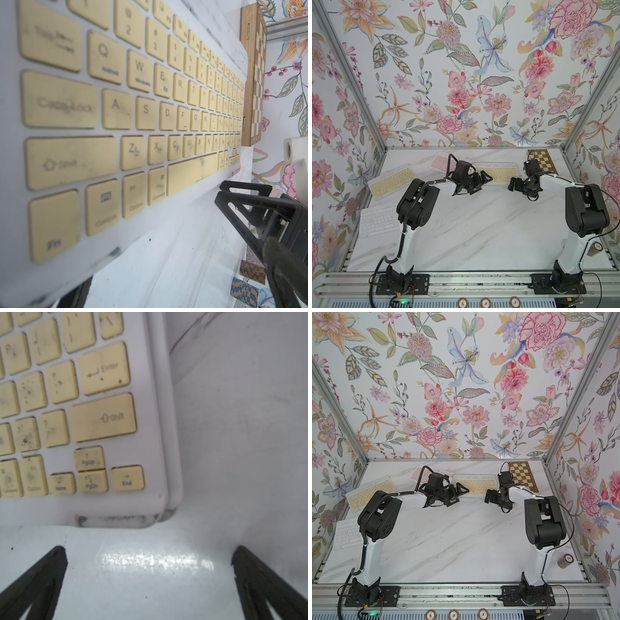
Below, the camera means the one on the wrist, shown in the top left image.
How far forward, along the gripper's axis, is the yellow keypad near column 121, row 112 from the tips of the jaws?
0.5 centimeters
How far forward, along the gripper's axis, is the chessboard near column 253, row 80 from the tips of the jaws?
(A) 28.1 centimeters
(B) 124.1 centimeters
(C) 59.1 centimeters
A
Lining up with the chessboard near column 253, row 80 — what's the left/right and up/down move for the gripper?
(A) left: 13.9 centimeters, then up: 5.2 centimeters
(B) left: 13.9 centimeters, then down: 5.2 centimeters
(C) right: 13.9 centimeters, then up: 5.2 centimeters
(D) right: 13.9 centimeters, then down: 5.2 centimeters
C
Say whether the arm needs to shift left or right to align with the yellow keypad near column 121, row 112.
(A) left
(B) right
A
